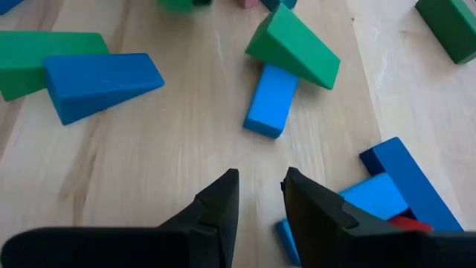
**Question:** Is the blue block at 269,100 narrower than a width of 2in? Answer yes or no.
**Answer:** yes

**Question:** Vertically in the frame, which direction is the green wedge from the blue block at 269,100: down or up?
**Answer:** up

